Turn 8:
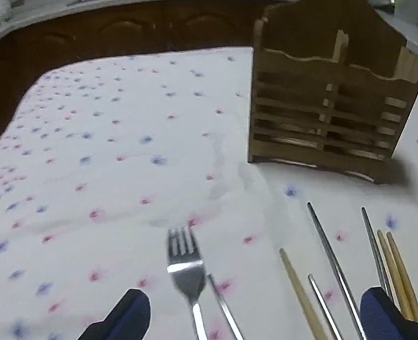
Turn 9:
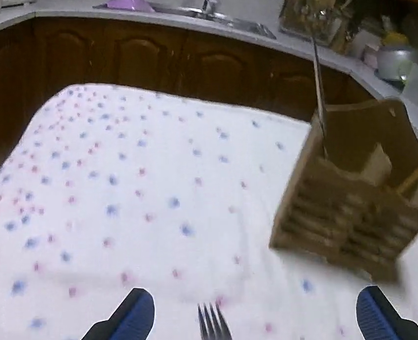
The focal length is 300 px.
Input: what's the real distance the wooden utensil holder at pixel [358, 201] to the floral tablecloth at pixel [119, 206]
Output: I'd say 23.9 centimeters.
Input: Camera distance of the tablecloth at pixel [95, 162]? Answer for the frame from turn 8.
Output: Close to 30.4 centimeters.
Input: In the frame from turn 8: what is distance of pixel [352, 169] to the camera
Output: 27.6 centimeters or so.
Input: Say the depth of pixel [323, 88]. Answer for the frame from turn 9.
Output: Maybe 123.1 centimeters.
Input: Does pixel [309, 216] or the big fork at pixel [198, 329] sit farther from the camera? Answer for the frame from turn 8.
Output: Farther: pixel [309, 216]
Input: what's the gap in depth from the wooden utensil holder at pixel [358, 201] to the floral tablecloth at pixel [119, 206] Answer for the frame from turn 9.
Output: Just about 5.9 centimeters.
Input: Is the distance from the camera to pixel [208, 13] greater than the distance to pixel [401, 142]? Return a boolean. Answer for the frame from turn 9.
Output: True
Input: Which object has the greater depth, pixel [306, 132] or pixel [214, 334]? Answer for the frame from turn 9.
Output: Pixel [306, 132] is the farther one.
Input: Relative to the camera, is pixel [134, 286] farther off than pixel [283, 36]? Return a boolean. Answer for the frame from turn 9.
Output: False
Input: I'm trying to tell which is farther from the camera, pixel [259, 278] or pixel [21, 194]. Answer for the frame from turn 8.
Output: Pixel [21, 194] is further away.
